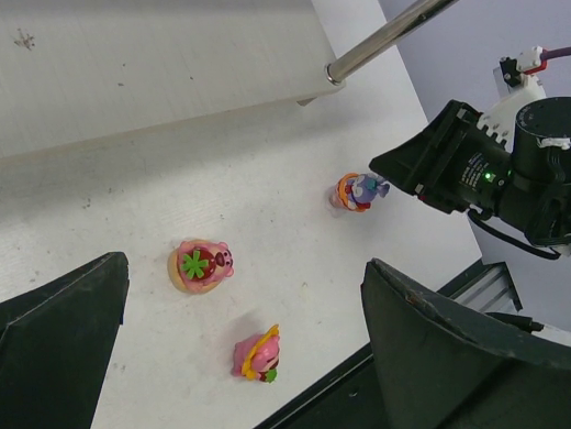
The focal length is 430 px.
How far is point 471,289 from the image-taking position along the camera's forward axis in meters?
0.75

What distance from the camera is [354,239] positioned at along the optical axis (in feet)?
1.96

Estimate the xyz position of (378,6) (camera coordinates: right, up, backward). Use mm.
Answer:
(170, 383, -803)

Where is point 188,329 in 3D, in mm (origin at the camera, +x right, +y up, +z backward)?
(-95, -112, -416)

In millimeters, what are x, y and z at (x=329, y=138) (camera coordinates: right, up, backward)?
(63, 109, -622)

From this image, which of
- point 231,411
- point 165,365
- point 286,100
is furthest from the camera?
point 286,100

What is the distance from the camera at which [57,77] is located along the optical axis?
334mm

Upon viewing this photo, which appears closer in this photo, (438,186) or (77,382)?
(77,382)

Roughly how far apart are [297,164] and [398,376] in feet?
1.53

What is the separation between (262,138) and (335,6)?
32.4 cm

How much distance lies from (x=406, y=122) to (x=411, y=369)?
70.6 cm

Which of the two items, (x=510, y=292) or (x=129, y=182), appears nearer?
(x=129, y=182)

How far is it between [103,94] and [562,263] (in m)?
0.77

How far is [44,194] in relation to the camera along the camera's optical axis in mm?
365

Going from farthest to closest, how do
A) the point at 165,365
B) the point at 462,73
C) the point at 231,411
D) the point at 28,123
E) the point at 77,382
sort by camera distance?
the point at 462,73, the point at 231,411, the point at 165,365, the point at 28,123, the point at 77,382

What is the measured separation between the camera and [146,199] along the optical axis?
42.3 centimetres

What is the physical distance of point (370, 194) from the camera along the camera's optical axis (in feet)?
1.73

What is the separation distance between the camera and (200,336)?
0.42 meters

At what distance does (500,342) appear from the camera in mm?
80

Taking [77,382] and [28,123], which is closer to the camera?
[77,382]

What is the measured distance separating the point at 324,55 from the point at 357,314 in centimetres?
33.5

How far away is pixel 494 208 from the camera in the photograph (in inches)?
15.27

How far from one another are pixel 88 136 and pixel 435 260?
0.56m
